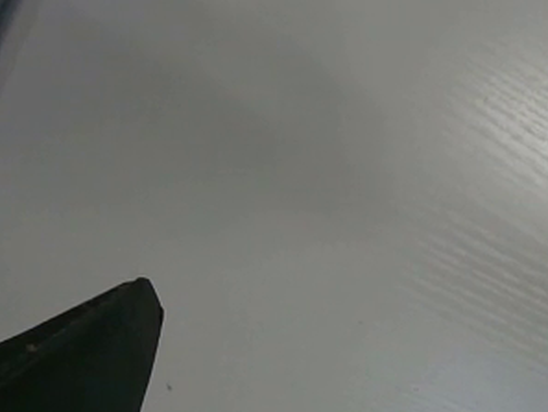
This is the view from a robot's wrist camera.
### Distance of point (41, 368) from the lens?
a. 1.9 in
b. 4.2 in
b

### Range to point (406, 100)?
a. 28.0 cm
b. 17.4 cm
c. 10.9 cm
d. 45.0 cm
a

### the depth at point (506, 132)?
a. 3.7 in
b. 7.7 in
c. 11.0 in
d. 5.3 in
c

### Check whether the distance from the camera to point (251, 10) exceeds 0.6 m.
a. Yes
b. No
b

